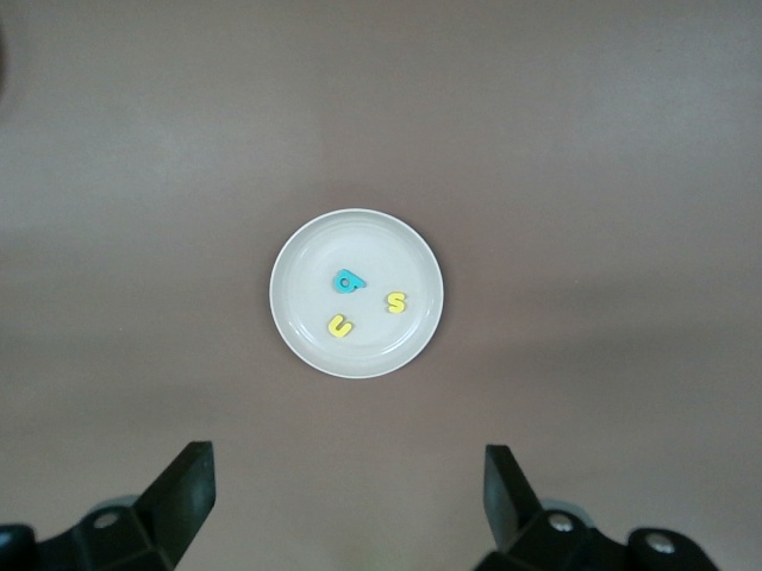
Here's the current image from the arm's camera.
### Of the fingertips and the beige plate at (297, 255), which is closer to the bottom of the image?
The fingertips are closer to the bottom edge than the beige plate at (297, 255).

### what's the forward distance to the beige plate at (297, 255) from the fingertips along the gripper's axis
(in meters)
It's 0.377 meters.

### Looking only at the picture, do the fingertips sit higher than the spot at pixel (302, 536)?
Yes.

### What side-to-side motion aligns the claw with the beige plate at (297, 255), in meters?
About 0.086 meters left, I think.

